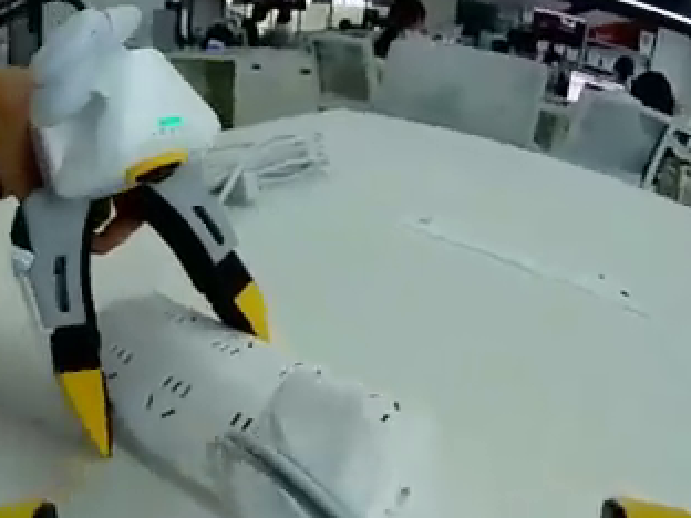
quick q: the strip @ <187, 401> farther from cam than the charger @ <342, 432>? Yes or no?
Yes.
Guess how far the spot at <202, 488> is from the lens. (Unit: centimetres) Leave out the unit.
19.3
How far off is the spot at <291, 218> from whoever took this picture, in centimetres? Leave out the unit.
48.4
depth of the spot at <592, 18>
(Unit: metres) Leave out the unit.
3.945
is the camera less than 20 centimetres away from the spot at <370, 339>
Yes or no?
No.
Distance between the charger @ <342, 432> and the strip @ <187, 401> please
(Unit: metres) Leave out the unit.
0.104
